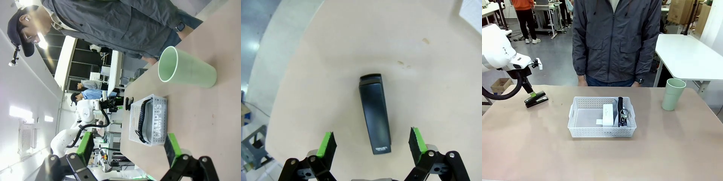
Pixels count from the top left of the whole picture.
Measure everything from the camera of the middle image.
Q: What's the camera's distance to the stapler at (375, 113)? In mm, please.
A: 163 mm.
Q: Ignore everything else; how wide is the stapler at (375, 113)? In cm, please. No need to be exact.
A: 3 cm.
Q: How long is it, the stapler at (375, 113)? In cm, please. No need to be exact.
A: 12 cm.
